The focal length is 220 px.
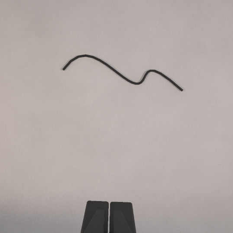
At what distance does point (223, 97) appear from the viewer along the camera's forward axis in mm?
312

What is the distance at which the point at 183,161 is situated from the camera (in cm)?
32.6

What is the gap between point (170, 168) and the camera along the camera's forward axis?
327mm

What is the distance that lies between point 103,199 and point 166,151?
12.0cm

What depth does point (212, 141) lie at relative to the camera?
0.32 meters

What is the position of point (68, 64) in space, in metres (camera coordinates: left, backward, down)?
(0.066, -0.295, -0.071)

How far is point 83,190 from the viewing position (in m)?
0.33

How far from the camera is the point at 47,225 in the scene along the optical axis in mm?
336

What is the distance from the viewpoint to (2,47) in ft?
0.95

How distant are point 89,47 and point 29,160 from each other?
0.18 meters

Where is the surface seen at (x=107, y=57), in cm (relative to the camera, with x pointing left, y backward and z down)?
(1.2, -29.8, -8.1)

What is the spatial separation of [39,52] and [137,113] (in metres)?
0.16

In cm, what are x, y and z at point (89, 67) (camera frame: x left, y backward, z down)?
(3.7, -29.9, -6.8)

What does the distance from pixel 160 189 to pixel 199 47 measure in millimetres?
210

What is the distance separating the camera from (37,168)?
1.051 ft

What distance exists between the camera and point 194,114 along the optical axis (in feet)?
1.03
